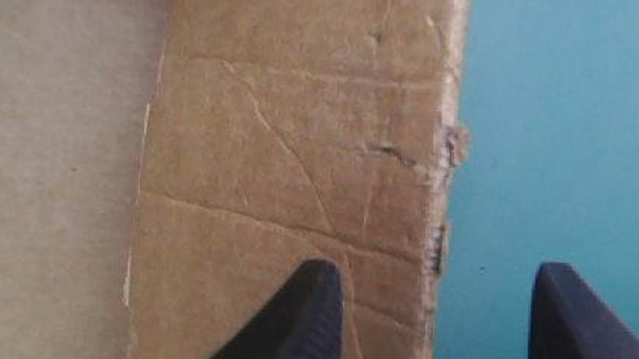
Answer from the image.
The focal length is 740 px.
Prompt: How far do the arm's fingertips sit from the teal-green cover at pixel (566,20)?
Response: My estimate: 14.9 centimeters.

